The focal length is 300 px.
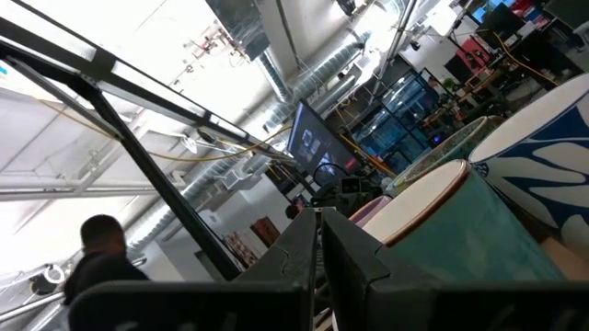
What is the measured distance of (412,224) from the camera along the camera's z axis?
0.146 meters

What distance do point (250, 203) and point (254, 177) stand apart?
1.612ft

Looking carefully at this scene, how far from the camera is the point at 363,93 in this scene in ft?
18.091

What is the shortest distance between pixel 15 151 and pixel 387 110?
5.101 meters

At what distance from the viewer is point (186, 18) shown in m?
2.497

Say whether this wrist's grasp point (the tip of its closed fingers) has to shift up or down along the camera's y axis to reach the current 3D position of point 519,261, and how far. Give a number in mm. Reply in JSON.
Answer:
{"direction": "down", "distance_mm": 26}

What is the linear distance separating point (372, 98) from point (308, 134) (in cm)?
442.7

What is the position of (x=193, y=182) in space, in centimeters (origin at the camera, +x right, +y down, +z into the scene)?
(-157.0, 23.0, 476.2)

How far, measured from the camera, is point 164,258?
192.11 inches

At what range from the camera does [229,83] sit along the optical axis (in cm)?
365.2

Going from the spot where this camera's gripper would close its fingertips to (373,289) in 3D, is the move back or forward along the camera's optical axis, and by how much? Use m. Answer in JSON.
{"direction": "back", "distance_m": 0.051}

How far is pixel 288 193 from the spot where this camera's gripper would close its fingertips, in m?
5.449

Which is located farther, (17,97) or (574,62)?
(574,62)

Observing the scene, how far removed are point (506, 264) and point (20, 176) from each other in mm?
3539

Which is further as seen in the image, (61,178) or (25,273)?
(25,273)

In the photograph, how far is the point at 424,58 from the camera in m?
5.129

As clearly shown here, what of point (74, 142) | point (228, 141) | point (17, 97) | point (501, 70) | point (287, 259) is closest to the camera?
point (287, 259)

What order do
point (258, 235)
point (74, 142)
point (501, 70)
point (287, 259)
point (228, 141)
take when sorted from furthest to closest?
point (258, 235)
point (501, 70)
point (228, 141)
point (74, 142)
point (287, 259)

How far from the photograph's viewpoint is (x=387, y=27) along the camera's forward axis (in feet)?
14.291

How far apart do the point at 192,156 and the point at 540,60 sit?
4903 millimetres

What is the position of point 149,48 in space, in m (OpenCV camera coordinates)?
(-1.175, -0.992, 2.440)

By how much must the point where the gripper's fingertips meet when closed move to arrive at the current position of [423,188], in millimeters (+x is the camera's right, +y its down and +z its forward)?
(73, -6, 78)

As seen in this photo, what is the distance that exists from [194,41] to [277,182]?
10.616 feet

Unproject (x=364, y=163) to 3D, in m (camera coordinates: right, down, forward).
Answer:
(0.289, -0.019, 1.175)

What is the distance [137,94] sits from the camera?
1786mm

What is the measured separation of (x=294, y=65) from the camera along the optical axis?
4527 millimetres
